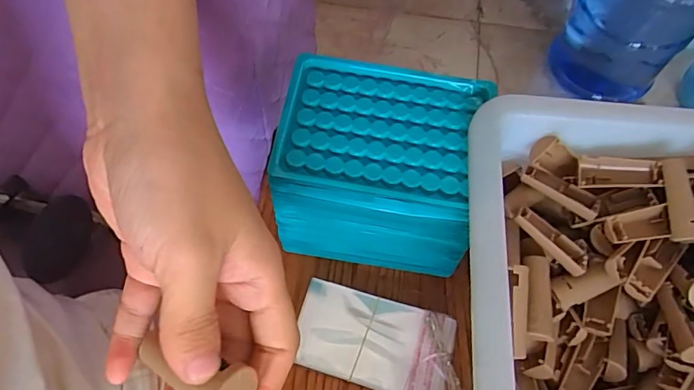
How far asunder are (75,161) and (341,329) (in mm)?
272

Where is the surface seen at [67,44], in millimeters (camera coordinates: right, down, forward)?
(-178, -96, 307)

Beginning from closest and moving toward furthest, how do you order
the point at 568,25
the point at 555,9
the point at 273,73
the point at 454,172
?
1. the point at 454,172
2. the point at 273,73
3. the point at 568,25
4. the point at 555,9

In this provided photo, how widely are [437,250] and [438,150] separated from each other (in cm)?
7.3

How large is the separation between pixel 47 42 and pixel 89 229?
238mm

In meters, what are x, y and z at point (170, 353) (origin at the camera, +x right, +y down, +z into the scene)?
(-0.061, 0.055, 0.166)

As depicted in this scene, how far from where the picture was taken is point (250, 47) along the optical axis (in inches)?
12.40

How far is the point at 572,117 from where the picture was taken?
29.2 centimetres

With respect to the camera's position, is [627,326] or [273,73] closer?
[627,326]

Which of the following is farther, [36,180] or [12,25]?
[36,180]

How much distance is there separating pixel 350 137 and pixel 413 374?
0.552 feet

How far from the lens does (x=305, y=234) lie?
0.337 metres

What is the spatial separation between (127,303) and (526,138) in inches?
9.55

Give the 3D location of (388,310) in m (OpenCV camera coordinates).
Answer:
(0.030, 0.085, 0.351)

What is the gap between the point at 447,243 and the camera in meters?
0.309

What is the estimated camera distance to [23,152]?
426 millimetres

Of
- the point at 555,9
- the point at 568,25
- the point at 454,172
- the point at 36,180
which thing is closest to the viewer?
the point at 454,172

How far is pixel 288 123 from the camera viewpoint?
0.963 feet

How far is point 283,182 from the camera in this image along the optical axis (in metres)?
0.278

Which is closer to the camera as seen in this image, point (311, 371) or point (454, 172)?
point (454, 172)

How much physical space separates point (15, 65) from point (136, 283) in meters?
0.235

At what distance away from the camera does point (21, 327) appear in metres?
0.283

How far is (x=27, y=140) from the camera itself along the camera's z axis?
0.414m
